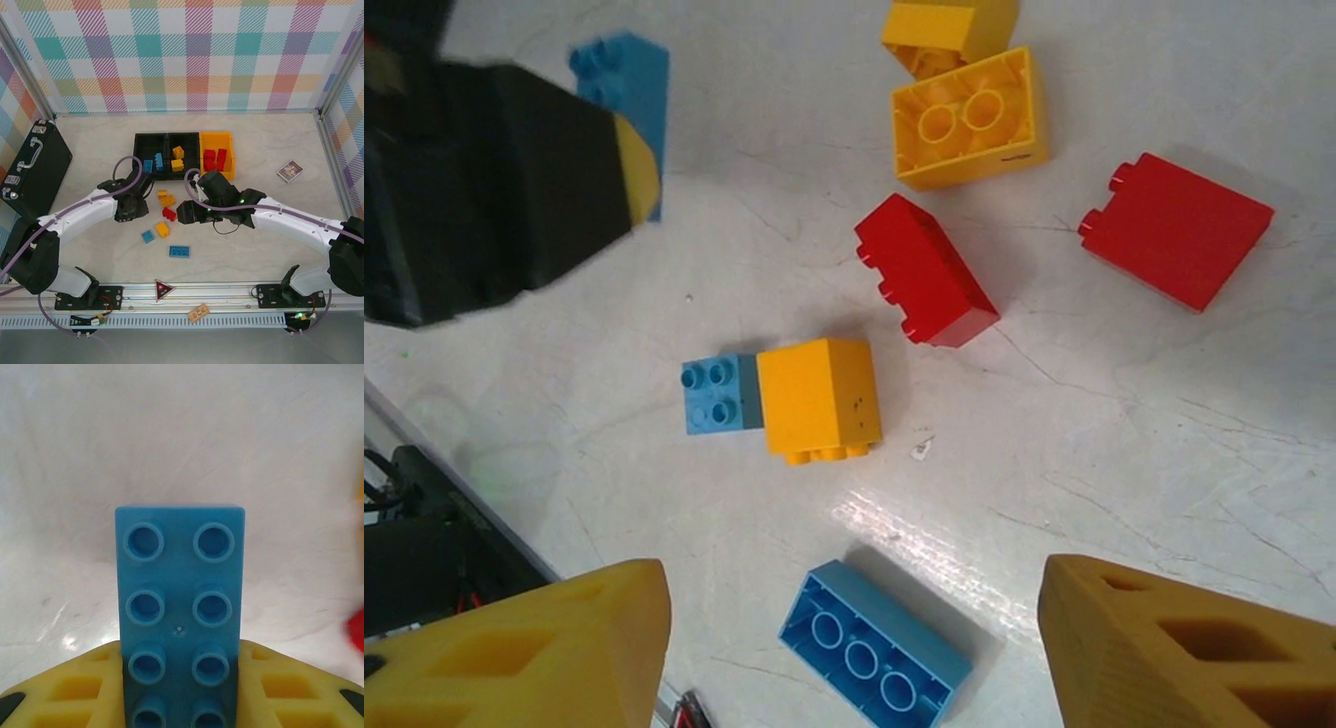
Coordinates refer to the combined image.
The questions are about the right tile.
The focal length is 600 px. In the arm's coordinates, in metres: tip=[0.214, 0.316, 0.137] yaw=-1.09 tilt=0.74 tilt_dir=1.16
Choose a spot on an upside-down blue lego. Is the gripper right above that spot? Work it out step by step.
Upside-down blue lego: at (875, 644)
Spot straight below the gripper: (1037, 498)
Gap right in the image: about -0.053 m
Gap up in the image: about -0.051 m
Image right, in the arm's axes = (cos(yaw), sin(yaw)) = (cos(-1.09), sin(-1.09)) = (0.462, -0.887)
Image up, in the arm's axes = (-sin(yaw), cos(yaw)) = (0.887, 0.462)
Move = gap right * image right + gap up * image up = -0.053 * (0.462, -0.887) + (-0.051) * (0.887, 0.462) = (-0.070, 0.023) m
Goal = tip + move = (0.214, 0.316) + (-0.070, 0.023) = (0.144, 0.339) m
Length of the move = sqrt((-0.070)^2 + 0.023^2) = 0.074 m
Lined up (within 0.02 m)? 0.074 >= 0.02, so no
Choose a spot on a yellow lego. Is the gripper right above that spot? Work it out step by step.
Yellow lego: at (817, 398)
Spot straight below the gripper: (1037, 498)
Gap right in the image: about -0.066 m
Gap up in the image: about 0.035 m
Image right, in the arm's axes = (cos(yaw), sin(yaw)) = (cos(-1.09), sin(-1.09)) = (0.462, -0.887)
Image up, in the arm's axes = (-sin(yaw), cos(yaw)) = (0.887, 0.462)
Move = gap right * image right + gap up * image up = -0.066 * (0.462, -0.887) + 0.035 * (0.887, 0.462) = (0.001, 0.075) m
Goal = tip + move = (0.214, 0.316) + (0.001, 0.075) = (0.215, 0.391) m
Length of the move = sqrt(0.001^2 + 0.075^2) = 0.075 m
Lined up (within 0.02 m)? 0.075 >= 0.02, so no
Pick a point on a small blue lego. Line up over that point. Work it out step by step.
Small blue lego: at (720, 394)
Spot straight below the gripper: (1037, 498)
Gap right in the image: about -0.123 m
Gap up in the image: about 0.038 m
Image right, in the arm's axes = (cos(yaw), sin(yaw)) = (cos(-1.09), sin(-1.09)) = (0.462, -0.887)
Image up, in the arm's axes = (-sin(yaw), cos(yaw)) = (0.887, 0.462)
Move = gap right * image right + gap up * image up = -0.123 * (0.462, -0.887) + 0.038 * (0.887, 0.462) = (-0.023, 0.127) m
Goal = tip + move = (0.214, 0.316) + (-0.023, 0.127) = (0.191, 0.443) m
Length of the move = sqrt((-0.023)^2 + 0.127^2) = 0.129 m
Lined up already (within 0.02 m)? 0.129 >= 0.02, so no
